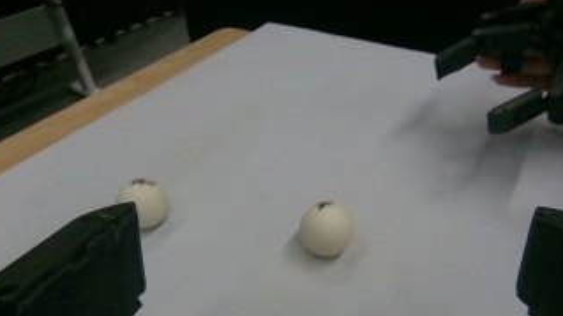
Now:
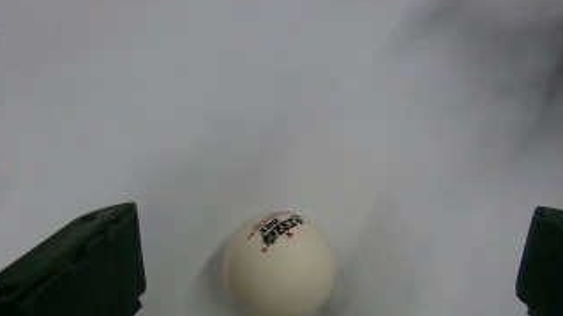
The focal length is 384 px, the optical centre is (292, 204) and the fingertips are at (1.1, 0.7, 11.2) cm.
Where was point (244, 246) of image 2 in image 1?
[309, 211]
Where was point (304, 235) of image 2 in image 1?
[337, 208]
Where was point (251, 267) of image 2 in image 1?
[313, 218]
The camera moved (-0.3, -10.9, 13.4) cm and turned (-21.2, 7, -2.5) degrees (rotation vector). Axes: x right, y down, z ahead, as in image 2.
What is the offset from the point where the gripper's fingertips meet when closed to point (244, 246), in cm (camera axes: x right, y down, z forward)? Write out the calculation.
Same point in image 1: (309, 211)
Lens distortion: small
With the camera's turn undone = (309, 211) rotated by (21.2, -7, 2.5) degrees = (264, 62)
Disparity in y = 62 − 246 = -184 px
Pixels from centre = 62 − 204 = -142 px
Depth = (focal length × move down − pixels from centre × move ahead) ÷ disparity = (384 × (-10.9) − (-142) × 13.4) ÷ (-184) = (-4185.6 − (-1902.8)) ÷ (-184) = -2282.8 ÷ (-184) = 12.4 cm
Right of the camera = (x − centre x) × depth ÷ focal length = (244 − 292) × 12.4 ÷ 384 = -1.6 cm
Down from the camera = (y − centre y) × depth ÷ focal length = (246 − 204) × 12.4 ÷ 384 = 1.4 cm
From the fingertips = (right, down, depth) − fingertips = (-1.6, 1.4, 12.4) − (1.1, 0.7, 11.2) = (-2.7, 0.7, 1.2) cm
Would the fingertips close on that exact spot? maybe
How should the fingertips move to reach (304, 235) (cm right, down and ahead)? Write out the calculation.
Same point in image 1: (337, 208)
Lens distortion: small
With the camera's turn undone = (337, 208) rotated by (21.2, -7, 2.5) degrees = (294, 61)
Disparity in y = 61 − 235 = -174 px
Pixels from centre = 61 − 204 = -143 px
Depth = (focal length × move down − pixels from centre × move ahead) ÷ disparity = (384 × (-10.9) − (-143) × 13.4) ÷ (-174) = (-4185.6 − (-1916.2)) ÷ (-174) = -2269.4 ÷ (-174) = 13.0 cm
Right of the camera = (x − centre x) × depth ÷ focal length = (304 − 292) × 13.0 ÷ 384 = 0.4 cm
Down from the camera = (y − centre y) × depth ÷ focal length = (235 − 204) × 13.0 ÷ 384 = 1.0 cm
From the fingertips = (right, down, depth) − fingertips = (0.4, 1.0, 13.0) − (1.1, 0.7, 11.2) = (-0.7, 0.3, 1.8) cm
Would the fingertips close on that exact spot? no
